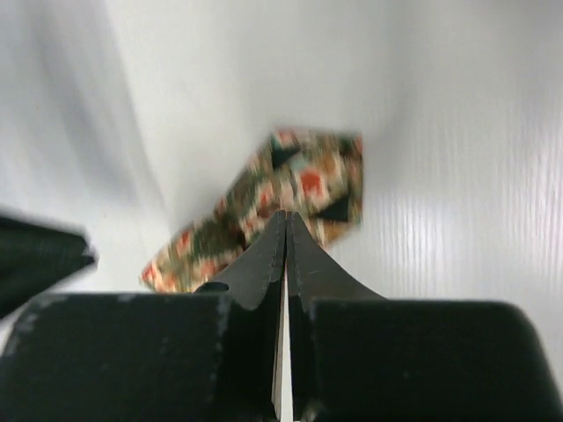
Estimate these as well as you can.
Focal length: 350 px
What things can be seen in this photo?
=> A crumpled patterned cloth, a pale surface, black gripper parts and a blurry dark object at the left edge.
Could you tell me how far apart point 395,288 and the point at 311,180 really are? Answer in m.
=> About 0.083 m.
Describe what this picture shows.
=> A blurry close view from a gripper's camera shows its black parts in front of a multicoloured patterned cloth lying on a whitish surface.
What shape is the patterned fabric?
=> It is an irregular, bunched-up shape that is longer than it is wide and runs diagonally.
